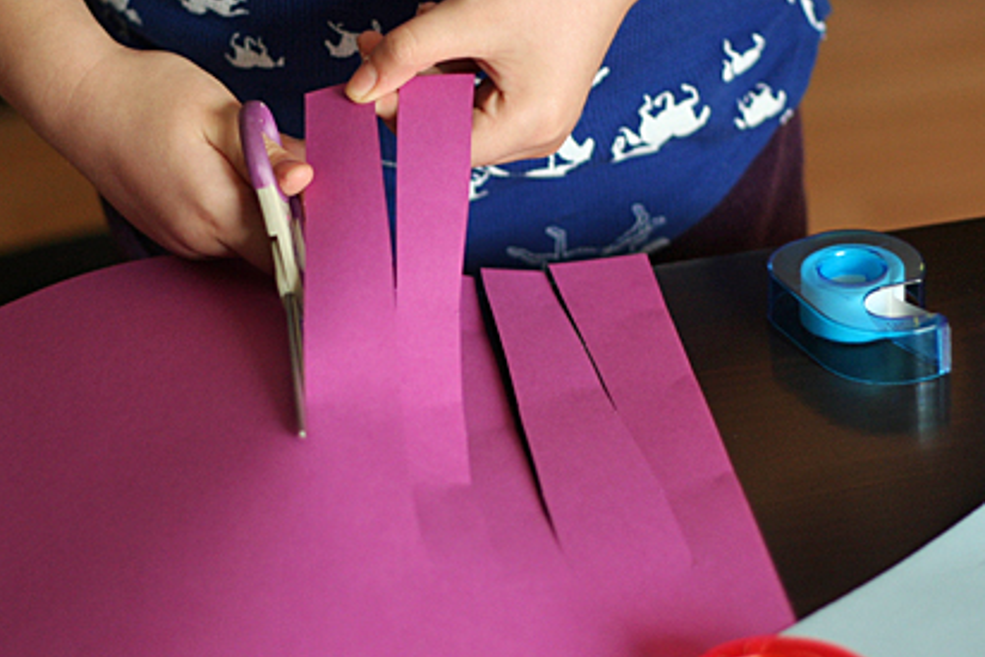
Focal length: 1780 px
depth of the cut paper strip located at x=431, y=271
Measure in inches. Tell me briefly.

Close to 24.0 inches.

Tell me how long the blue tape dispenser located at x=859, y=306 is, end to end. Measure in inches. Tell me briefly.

I'd say 2.9 inches.

